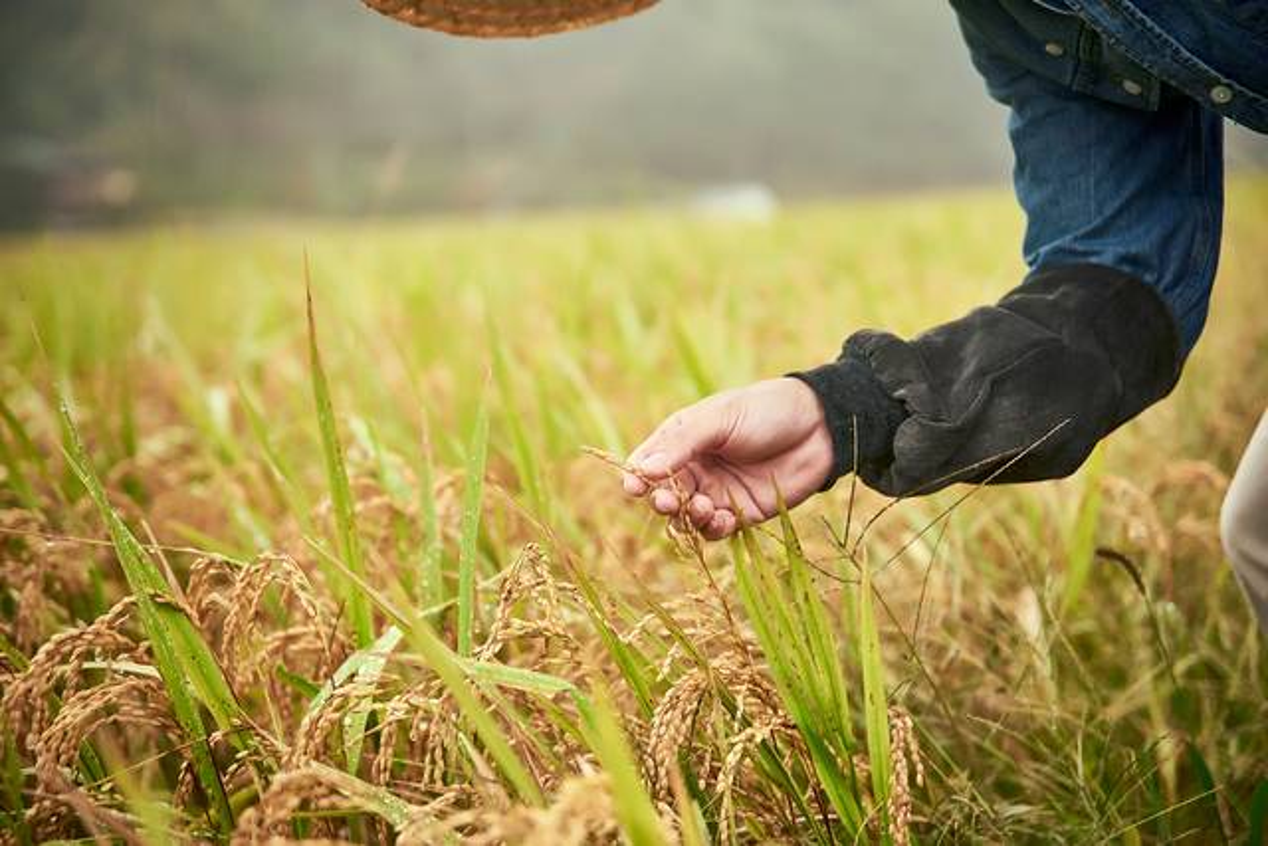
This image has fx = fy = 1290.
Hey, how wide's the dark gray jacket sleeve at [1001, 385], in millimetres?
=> 125 millimetres
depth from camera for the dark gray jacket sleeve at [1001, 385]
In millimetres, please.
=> 892 millimetres
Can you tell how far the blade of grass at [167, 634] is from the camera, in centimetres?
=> 84.2 centimetres
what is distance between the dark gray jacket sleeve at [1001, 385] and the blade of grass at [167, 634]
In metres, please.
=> 0.584 metres
